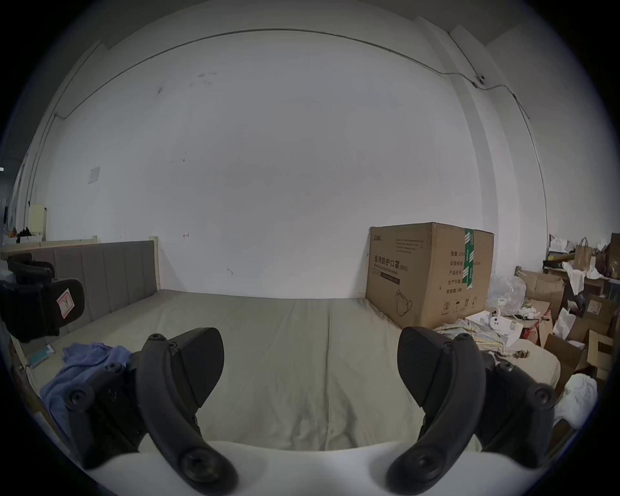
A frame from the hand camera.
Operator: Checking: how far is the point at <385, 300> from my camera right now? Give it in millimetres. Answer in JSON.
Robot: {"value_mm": 946}
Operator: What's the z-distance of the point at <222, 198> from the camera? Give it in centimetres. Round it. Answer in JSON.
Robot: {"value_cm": 107}
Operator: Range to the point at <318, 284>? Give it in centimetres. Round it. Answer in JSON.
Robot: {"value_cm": 118}
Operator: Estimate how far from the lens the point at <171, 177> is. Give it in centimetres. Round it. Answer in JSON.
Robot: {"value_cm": 101}
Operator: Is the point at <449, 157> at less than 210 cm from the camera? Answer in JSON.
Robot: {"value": true}
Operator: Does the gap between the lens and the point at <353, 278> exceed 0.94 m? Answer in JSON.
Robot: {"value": true}
